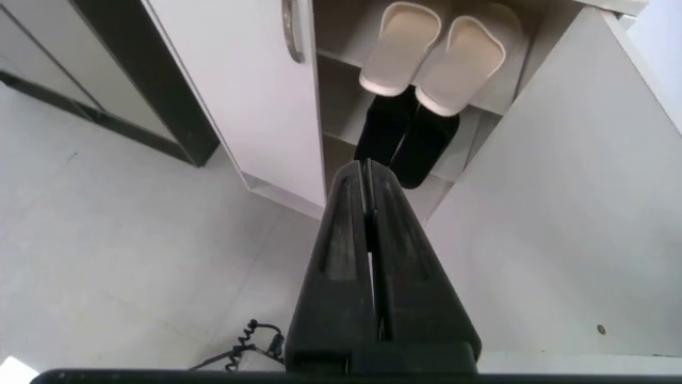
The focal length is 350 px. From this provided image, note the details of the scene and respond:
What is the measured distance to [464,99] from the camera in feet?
1.557

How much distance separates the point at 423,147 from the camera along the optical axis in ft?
2.096

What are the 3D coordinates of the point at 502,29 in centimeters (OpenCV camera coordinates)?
(22.8, -22.6, 48.3)

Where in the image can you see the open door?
(554, 224)

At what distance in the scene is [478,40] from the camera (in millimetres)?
482

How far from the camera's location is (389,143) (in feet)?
2.207

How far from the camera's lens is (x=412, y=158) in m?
0.658

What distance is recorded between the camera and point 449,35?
48.8 cm

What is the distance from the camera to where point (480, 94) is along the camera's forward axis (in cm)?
49.5

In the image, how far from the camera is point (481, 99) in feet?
1.620
